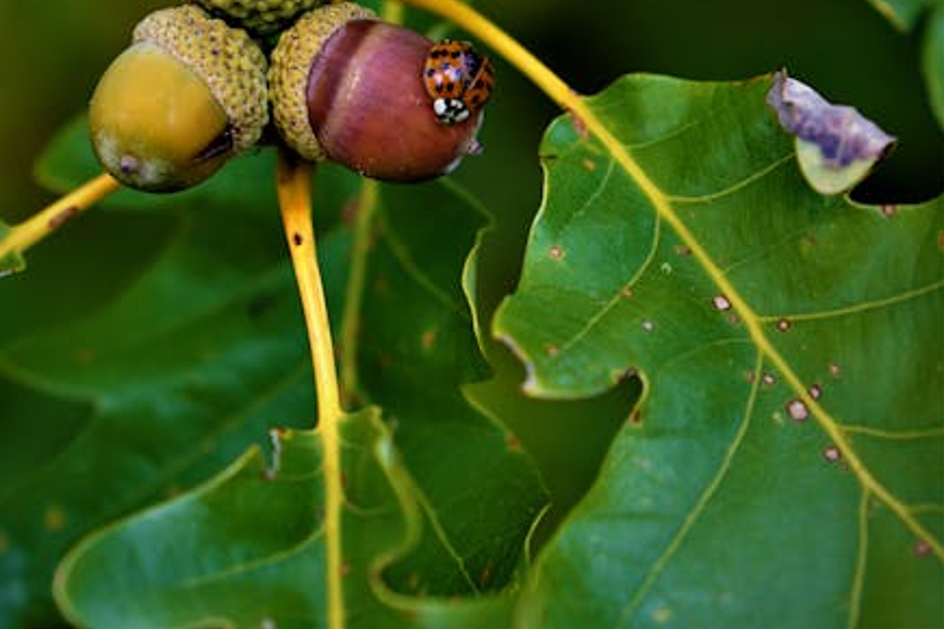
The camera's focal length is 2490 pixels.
Q: From the camera, how far is the acorn cluster?
A: 23.2 cm
Q: Give an estimate of the distance between the acorn cluster located at 272,11 and the brown acorn located at 365,98.
A: 1.5 cm
Q: Determine whether the brown acorn located at 365,98 is located at a distance greater than 60 cm from the camera.
A: no
